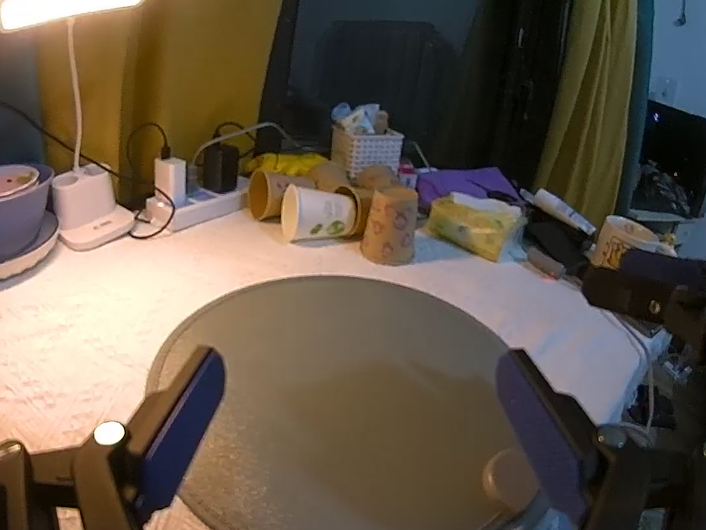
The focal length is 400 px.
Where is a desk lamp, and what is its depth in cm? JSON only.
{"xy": [91, 218], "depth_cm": 43.5}
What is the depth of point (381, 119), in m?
0.65
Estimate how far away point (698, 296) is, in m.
0.11
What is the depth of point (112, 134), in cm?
44.3
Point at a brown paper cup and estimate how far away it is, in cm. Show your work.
Pixel: (267, 188)
Endpoints: (277, 216), (283, 174)
Size in pixels = √((283 − 277)² + (216 − 174)²) = 42 px
Actual size ≈ 5.9 cm
Distance = focal length × actual size / size in pixels = 400 × 5.9 / 42 = 56.2 cm
